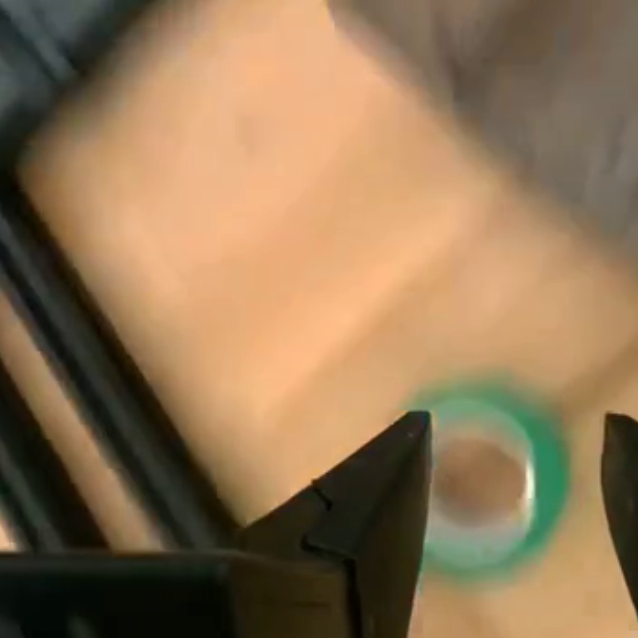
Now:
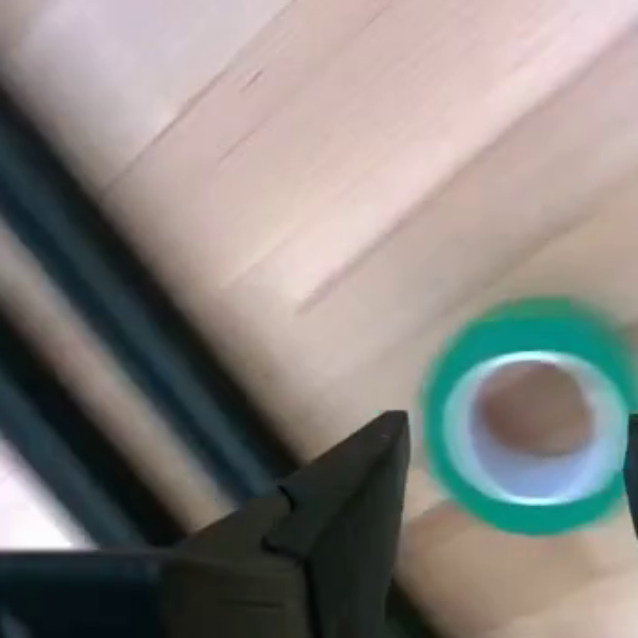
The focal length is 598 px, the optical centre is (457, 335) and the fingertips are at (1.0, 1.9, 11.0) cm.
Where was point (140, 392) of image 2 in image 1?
[126, 473]
